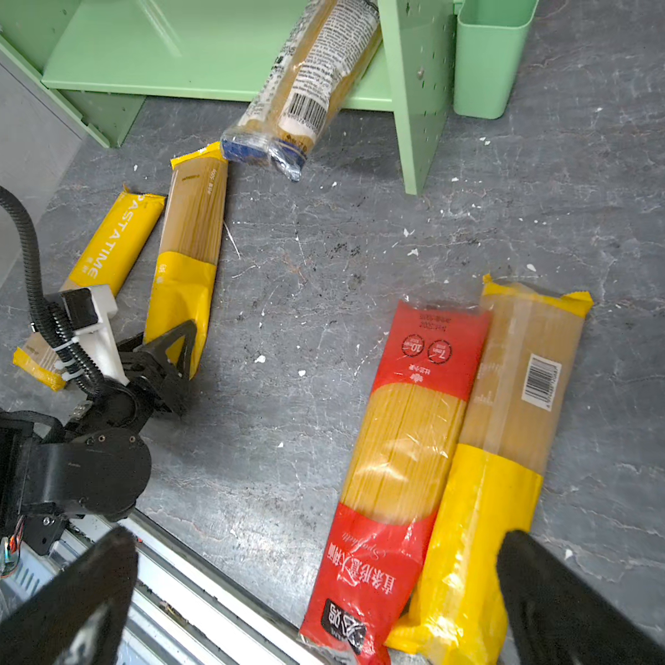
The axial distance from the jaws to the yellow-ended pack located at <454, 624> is 8 cm.
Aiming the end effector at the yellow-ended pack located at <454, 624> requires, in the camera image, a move down.
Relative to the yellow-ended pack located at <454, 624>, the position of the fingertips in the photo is higher.
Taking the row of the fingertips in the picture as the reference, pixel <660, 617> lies below it.
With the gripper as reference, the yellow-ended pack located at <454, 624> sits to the right.
